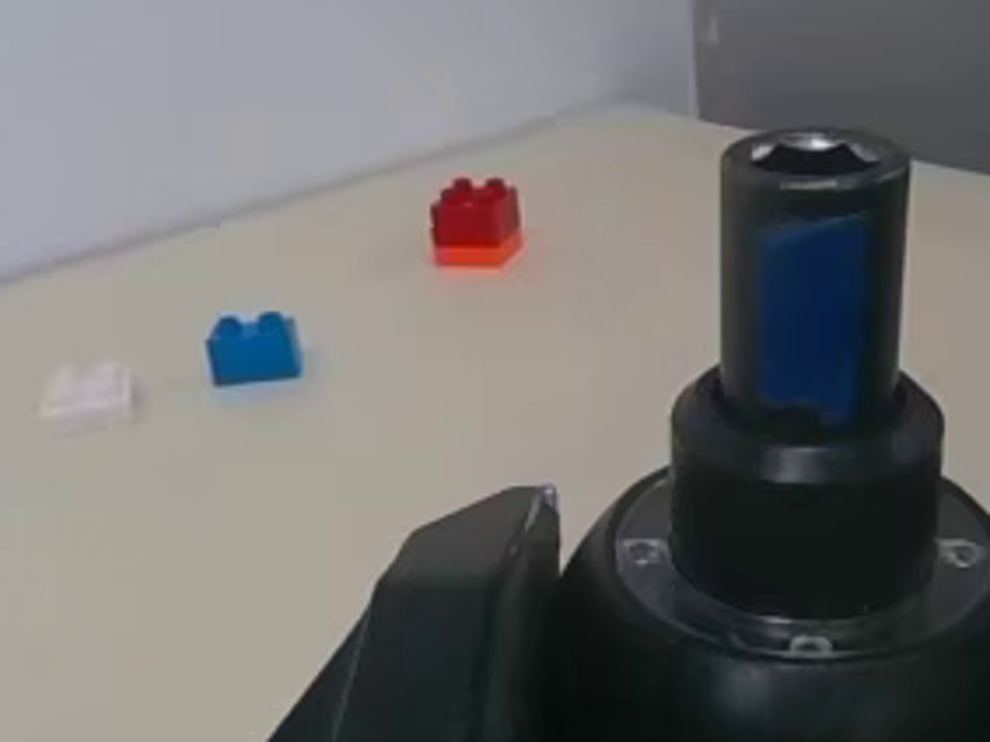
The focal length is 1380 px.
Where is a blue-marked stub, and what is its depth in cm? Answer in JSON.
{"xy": [813, 264], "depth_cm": 7.5}
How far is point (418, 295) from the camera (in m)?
0.55
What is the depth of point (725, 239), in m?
0.08
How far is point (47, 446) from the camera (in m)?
0.45
